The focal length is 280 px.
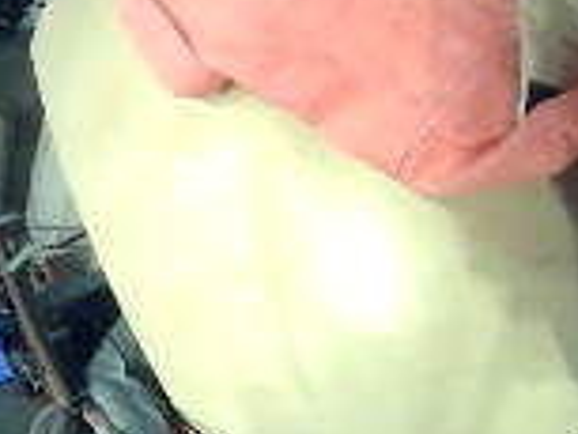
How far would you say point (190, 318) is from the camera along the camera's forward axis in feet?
0.800

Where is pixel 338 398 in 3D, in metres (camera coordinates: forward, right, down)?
(0.177, 0.040, 0.128)

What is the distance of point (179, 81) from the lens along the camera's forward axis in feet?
0.522

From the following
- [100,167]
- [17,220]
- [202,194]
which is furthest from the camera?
[17,220]

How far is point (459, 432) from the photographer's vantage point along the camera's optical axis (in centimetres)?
13.5

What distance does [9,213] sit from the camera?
2.828 m

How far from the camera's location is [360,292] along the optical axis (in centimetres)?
16.1

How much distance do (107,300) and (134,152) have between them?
1.296 metres

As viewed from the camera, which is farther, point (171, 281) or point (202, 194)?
point (171, 281)

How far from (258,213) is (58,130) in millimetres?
359

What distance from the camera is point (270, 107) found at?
0.172 m

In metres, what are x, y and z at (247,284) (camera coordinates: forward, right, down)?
(0.202, -0.030, 0.049)

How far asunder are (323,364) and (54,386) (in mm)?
974

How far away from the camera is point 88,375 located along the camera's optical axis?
2.416ft

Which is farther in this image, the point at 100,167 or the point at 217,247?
the point at 100,167

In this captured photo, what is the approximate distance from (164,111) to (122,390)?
3.248 ft

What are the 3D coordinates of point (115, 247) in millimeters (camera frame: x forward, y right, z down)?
(294, -203, 27)

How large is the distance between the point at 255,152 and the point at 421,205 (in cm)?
10.2

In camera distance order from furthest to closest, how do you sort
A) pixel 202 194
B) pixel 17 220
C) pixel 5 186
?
pixel 17 220, pixel 5 186, pixel 202 194

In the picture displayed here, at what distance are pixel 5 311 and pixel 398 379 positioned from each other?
1542 millimetres

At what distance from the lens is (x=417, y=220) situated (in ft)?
0.464

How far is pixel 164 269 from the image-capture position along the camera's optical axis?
0.250 meters

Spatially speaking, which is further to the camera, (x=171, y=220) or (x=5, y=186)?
(x=5, y=186)
